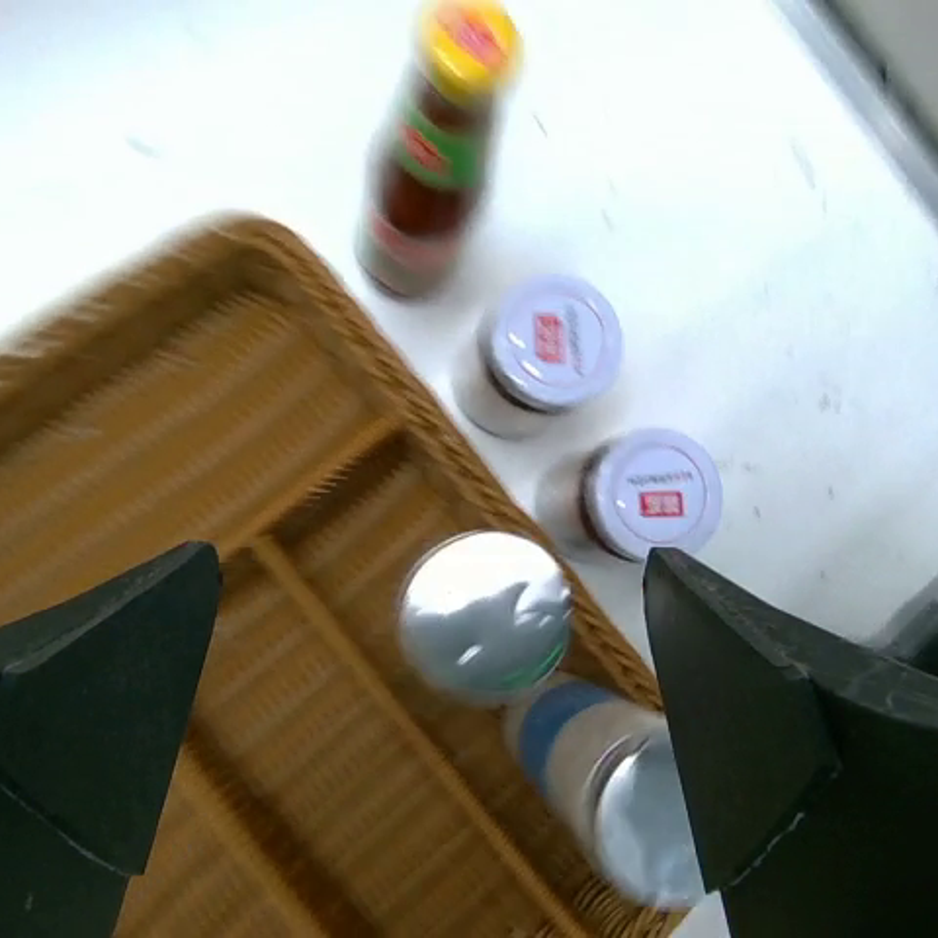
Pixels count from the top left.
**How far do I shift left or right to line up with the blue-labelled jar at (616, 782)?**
61 mm right

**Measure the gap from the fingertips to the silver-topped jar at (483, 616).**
approx. 116 mm

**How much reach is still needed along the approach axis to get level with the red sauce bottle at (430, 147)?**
approx. 198 mm

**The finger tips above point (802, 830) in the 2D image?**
yes

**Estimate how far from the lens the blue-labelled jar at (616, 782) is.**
approx. 260 mm

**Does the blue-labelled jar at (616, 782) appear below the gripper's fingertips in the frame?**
yes

